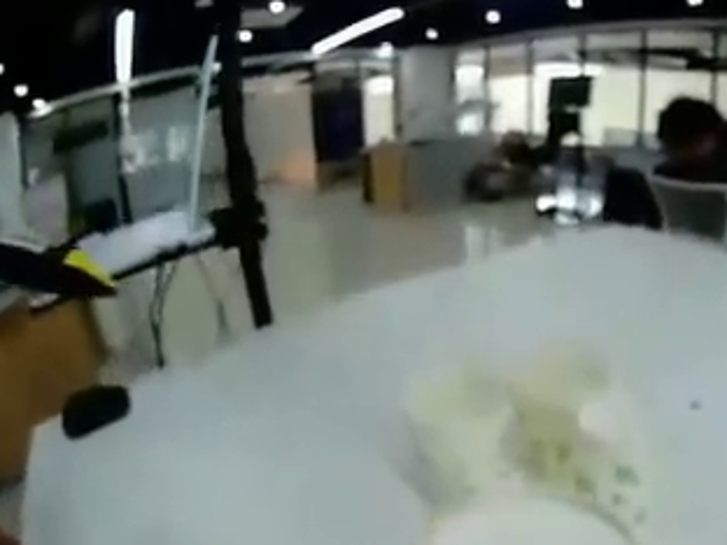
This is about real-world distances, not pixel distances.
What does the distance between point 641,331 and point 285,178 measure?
594.7 cm

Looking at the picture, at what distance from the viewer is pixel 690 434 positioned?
0.329 m

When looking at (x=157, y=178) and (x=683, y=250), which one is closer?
(x=683, y=250)

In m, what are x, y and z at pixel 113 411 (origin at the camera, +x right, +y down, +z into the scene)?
(-0.305, 0.138, 0.515)

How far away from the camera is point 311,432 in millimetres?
434

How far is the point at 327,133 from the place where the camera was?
6.056 m

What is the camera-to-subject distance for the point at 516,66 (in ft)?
18.199

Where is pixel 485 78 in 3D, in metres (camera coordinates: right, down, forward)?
(1.339, -2.464, 5.735)

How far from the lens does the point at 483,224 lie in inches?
179.39

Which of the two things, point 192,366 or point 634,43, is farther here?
point 634,43

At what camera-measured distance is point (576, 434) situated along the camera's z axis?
253 mm

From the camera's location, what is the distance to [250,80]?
19.211 feet

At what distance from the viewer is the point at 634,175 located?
388.3 centimetres

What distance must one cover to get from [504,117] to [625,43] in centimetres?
173.2

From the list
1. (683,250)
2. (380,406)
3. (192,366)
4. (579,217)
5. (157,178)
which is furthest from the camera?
(157,178)

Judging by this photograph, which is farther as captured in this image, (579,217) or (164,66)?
(164,66)

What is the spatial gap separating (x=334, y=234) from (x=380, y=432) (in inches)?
177.38

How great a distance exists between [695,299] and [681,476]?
0.423 metres

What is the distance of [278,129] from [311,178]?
774mm

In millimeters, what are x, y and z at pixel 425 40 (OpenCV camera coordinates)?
(560, -2939, 5775)

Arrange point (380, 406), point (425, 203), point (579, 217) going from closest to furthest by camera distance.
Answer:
point (380, 406), point (579, 217), point (425, 203)

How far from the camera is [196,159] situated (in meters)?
0.586

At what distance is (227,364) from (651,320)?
54.6cm
